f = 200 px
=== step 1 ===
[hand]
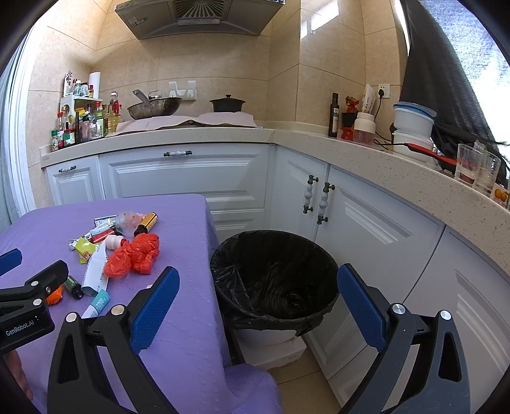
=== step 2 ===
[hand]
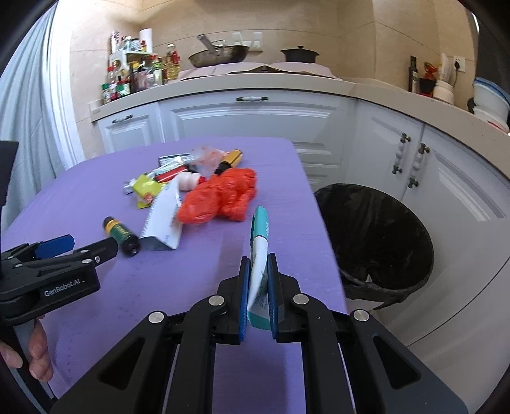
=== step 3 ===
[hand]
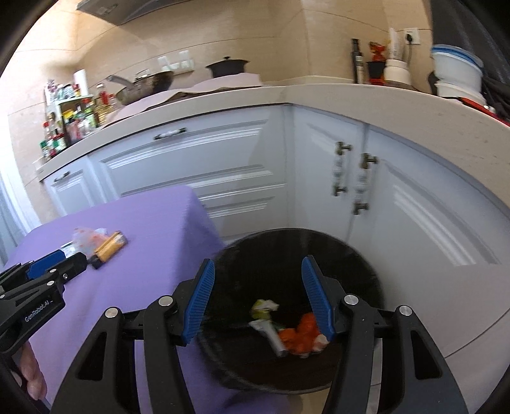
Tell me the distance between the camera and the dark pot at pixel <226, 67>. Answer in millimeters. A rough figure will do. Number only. 666
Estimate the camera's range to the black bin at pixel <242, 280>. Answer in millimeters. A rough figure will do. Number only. 343
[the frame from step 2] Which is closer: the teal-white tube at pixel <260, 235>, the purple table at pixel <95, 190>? teal-white tube
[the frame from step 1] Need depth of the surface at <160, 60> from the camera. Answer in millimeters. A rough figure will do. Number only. 888
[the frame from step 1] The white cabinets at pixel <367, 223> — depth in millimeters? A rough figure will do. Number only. 364
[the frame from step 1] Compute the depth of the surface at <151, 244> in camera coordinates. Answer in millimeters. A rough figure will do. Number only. 244
